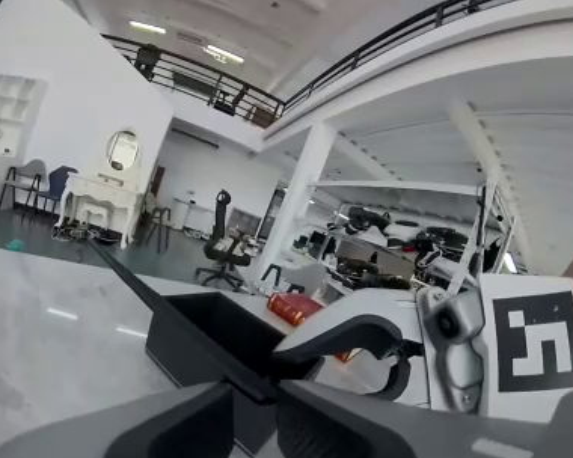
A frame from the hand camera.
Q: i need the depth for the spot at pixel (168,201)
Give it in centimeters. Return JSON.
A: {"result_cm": 498.2}
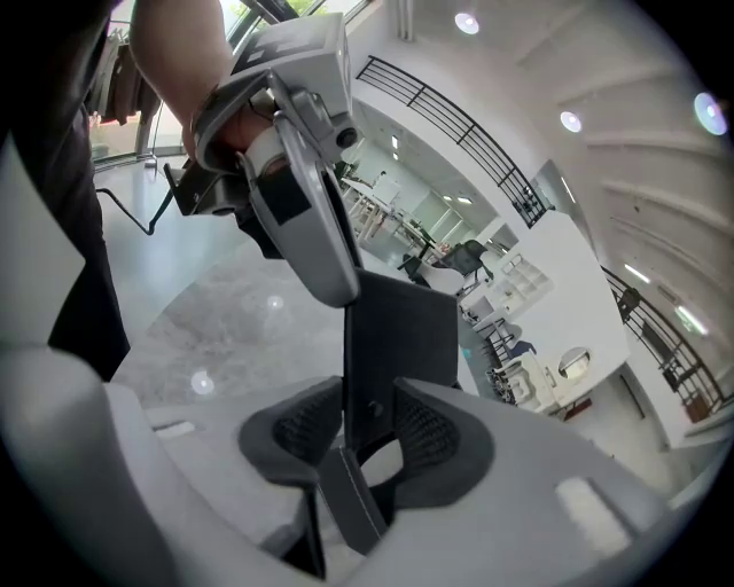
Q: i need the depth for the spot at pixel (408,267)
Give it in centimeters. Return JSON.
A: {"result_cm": 159.6}
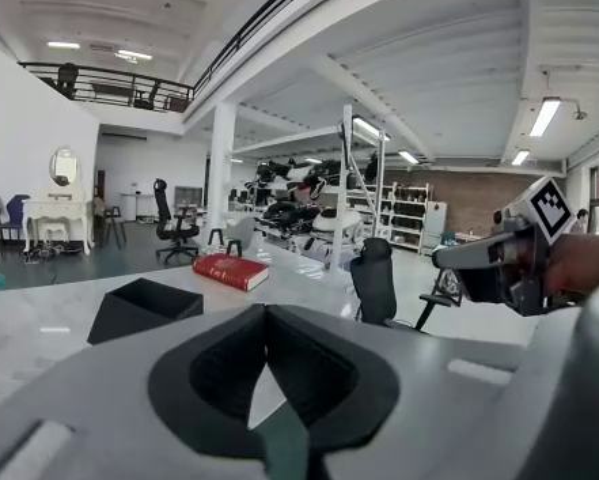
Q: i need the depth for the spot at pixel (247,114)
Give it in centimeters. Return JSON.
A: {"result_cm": 315.4}
